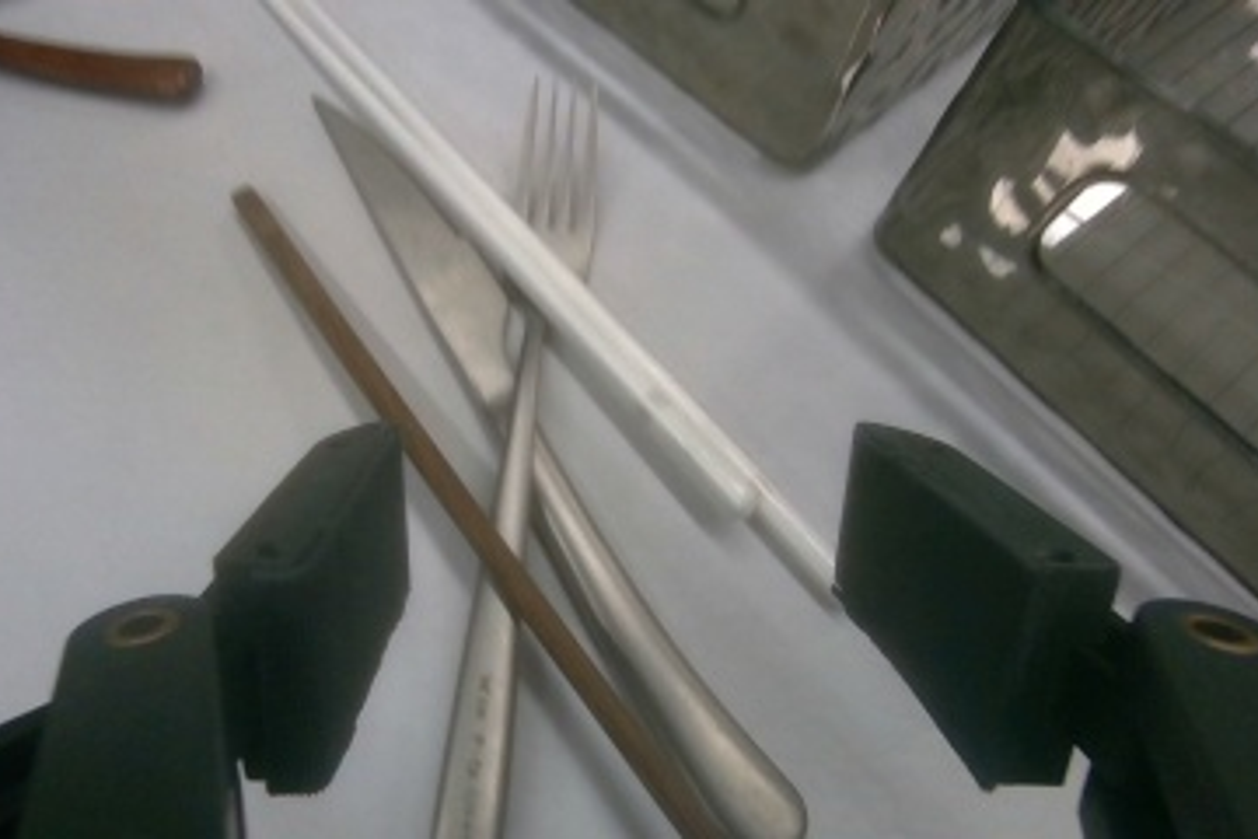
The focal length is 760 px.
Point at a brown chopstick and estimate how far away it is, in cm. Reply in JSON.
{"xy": [532, 610], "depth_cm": 15.7}
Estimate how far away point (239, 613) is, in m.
0.06
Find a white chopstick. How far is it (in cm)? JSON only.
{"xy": [634, 382], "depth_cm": 18.4}
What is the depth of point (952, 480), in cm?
8.2
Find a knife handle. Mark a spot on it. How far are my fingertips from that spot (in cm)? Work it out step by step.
Where the fingertips would meet: at (614, 464), depth ≈ 11.2 cm
Knife handle: at (749, 795), depth ≈ 15.3 cm
Ahead = object depth - fingertip depth = 15.3 - 11.2 = 4.1 cm
Right of the fingertips ≈ 3.1 cm
Down from the fingertips ≈ 6.9 cm
Straight-line distance = sqrt(ahead^2 + right^2 + down^2) = sqrt(4.1^2 + 3.1^2 + 6.9^2) = 8.6 cm
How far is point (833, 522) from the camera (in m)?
0.18
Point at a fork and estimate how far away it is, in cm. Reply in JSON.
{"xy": [557, 166], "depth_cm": 22.2}
